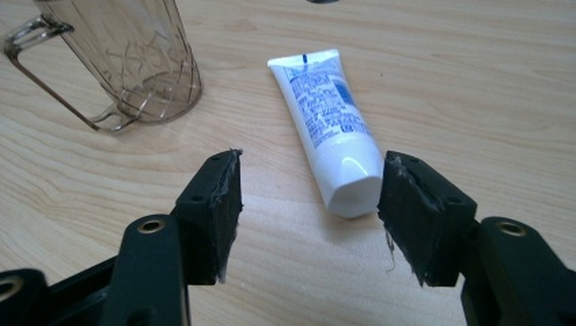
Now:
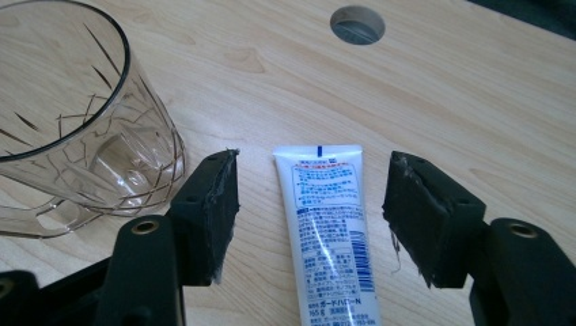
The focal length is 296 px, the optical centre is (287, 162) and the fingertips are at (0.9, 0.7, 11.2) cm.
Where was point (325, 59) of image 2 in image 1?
[302, 15]
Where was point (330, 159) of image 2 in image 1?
[315, 62]
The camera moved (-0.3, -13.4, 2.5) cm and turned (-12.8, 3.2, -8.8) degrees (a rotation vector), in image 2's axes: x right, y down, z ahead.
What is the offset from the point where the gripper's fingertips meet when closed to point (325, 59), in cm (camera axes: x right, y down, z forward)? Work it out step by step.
Match in image 1: (302, 15)
Lens distortion: small
With the camera's turn undone = (302, 15) rotated by (12.8, -3.2, 8.8) degrees = (318, -75)
Disparity in y = -75 - 59 = -134 px
Pixels from centre = -75 - 162 = -237 px
Depth = (focal length · move down - pixels from centre · move ahead) / disparity = (296 · (-13.4) - (-237) · 2.5) / (-134) = (-3966.4 - (-592.5)) / (-134) = -3373.9 / (-134) = 25.2 cm
Right of the camera = (x - centre x) · depth / focal length = (325 - 287) · 25.2 / 296 = 3.2 cm
Down from the camera = (y - centre y) · depth / focal length = (59 - 162) · 25.2 / 296 = -8.8 cm
From the fingertips = (right, down, depth) - fingertips = (3.2, -8.8, 25.2) - (0.9, 0.7, 11.2) = (2.3, -9.5, 14.0) cm
Is that point where the fingertips would close? no
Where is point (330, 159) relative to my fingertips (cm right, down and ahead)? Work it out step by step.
Match in image 1: (315, 62)
Lens distortion: small
With the camera's turn undone = (315, 62) rotated by (12.8, -3.2, 8.8) degrees = (322, -13)
Disparity in y = -13 - 159 = -172 px
Pixels from centre = -13 - 162 = -175 px
Depth = (focal length · move down - pixels from centre · move ahead) / disparity = (296 · (-13.4) - (-175) · 2.5) / (-172) = (-3966.4 - (-437.5)) / (-172) = -3528.9 / (-172) = 20.5 cm
Right of the camera = (x - centre x) · depth / focal length = (330 - 287) · 20.5 / 296 = 3.0 cm
Down from the camera = (y - centre y) · depth / focal length = (159 - 162) · 20.5 / 296 = -0.2 cm
From the fingertips = (right, down, depth) - fingertips = (3.0, -0.2, 20.5) - (0.9, 0.7, 11.2) = (2.1, -0.9, 9.3) cm
Is that point where the fingertips would close? no
